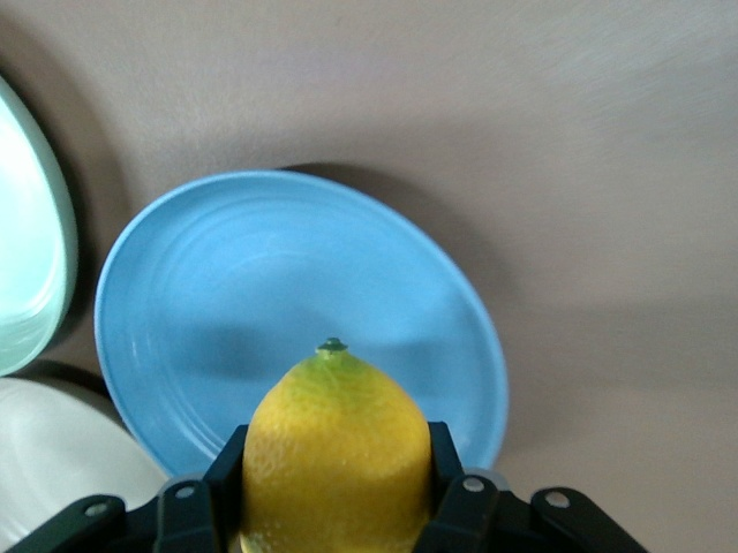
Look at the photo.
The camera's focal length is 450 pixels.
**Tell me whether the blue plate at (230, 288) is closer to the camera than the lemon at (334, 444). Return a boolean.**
False

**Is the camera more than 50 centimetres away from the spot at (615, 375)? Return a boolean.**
False

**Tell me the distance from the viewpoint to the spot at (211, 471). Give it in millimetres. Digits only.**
124

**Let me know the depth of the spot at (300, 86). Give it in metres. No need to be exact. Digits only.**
0.19

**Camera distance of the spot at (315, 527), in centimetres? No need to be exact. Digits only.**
12

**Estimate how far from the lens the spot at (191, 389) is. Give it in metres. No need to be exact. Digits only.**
0.24

